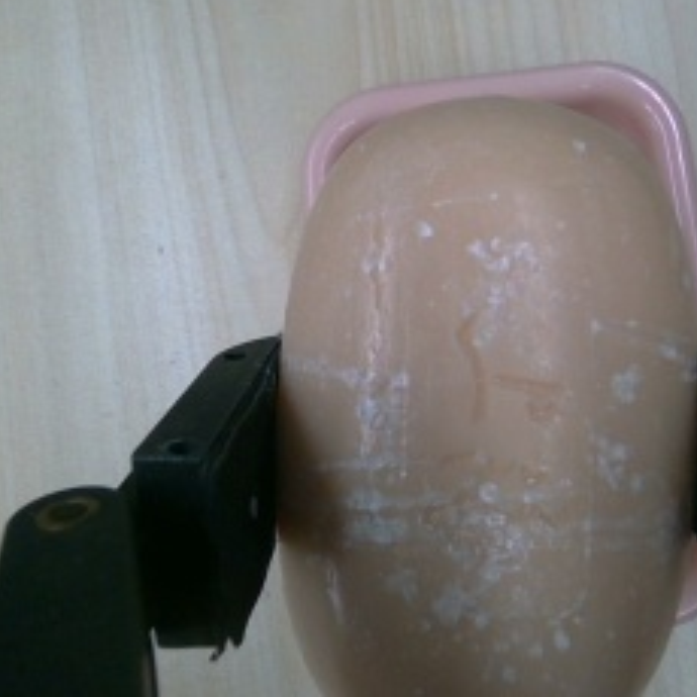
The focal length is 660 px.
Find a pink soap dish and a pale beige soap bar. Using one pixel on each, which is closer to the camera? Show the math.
Pink soap dish: pixel (610, 92), depth ≈ 14.3 cm
Pale beige soap bar: pixel (489, 404), depth ≈ 7.3 cm
Depths: 7.3 < 14.3
Closer: pale beige soap bar
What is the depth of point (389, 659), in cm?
7.4
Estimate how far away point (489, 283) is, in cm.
7.4
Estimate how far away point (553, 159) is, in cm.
7.9
